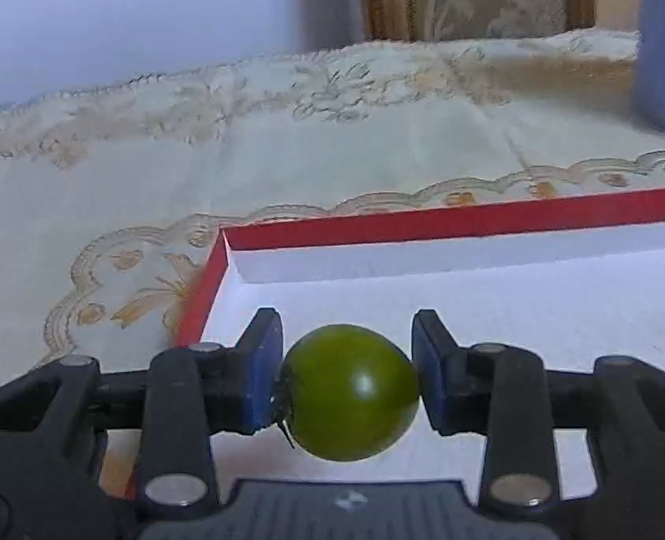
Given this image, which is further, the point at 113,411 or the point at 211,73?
the point at 211,73

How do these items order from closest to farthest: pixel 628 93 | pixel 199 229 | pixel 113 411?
pixel 113 411 < pixel 199 229 < pixel 628 93

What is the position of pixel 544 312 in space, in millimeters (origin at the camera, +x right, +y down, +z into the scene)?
(97, 22, 260)

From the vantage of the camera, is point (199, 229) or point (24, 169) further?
point (24, 169)

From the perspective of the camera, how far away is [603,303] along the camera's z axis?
0.841 feet

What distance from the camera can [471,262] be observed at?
287mm

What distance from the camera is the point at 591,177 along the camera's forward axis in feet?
1.140

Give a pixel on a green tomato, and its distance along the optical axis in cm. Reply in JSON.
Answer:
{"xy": [348, 392], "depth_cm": 12.7}

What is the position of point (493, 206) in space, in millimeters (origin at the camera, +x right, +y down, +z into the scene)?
(78, -29, 276)

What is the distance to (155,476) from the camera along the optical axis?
68mm

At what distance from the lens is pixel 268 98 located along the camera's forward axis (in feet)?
1.662

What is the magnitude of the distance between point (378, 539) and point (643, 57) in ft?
1.490

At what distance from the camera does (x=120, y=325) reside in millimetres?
290

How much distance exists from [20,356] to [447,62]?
45.3 cm

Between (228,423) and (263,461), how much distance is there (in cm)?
12.4

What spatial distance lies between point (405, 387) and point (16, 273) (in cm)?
30.0

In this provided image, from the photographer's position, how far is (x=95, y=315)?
0.300 m

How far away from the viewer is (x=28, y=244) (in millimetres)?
364
